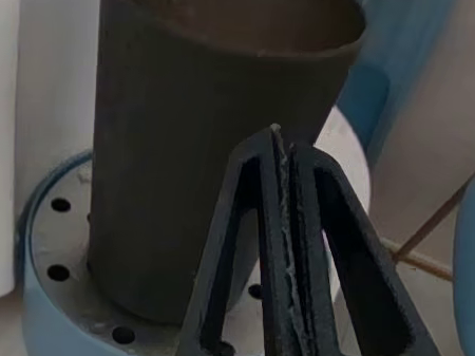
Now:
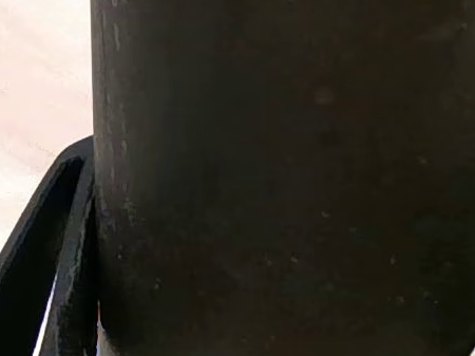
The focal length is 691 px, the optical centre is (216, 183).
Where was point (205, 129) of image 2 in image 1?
on the gripper
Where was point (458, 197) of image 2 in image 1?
on the gripper
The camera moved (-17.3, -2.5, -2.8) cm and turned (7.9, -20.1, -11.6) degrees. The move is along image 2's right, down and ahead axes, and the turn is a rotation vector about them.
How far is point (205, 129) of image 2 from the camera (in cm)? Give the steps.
Match in image 1: it moves with the camera, so can't triangulate
Depth by eye: about 6.7 cm
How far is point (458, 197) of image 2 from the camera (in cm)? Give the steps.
Match in image 1: it moves with the camera, so can't triangulate
Depth by eye: about 6.8 cm
